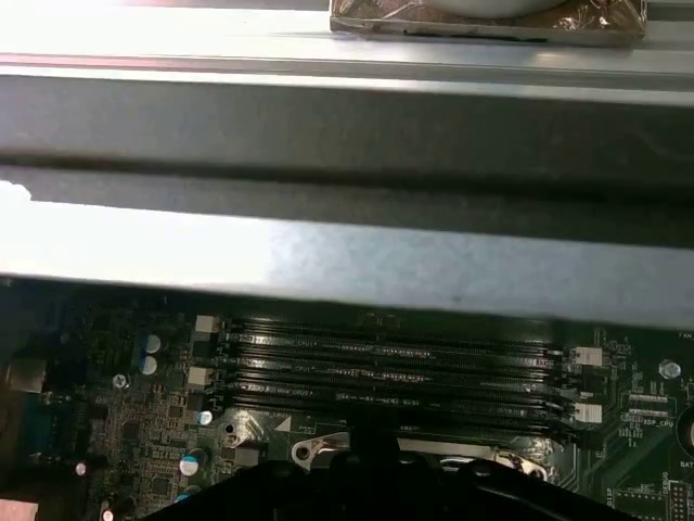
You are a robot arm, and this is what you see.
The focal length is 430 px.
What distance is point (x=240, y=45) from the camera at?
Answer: 23.3 centimeters.
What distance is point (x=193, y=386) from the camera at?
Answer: 17.2 centimeters.
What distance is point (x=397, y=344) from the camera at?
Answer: 18.2 centimeters.
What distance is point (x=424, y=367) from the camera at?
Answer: 18.0 centimeters.
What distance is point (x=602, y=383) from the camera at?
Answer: 17.6 centimeters.
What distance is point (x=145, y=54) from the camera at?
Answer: 23.4 centimeters.
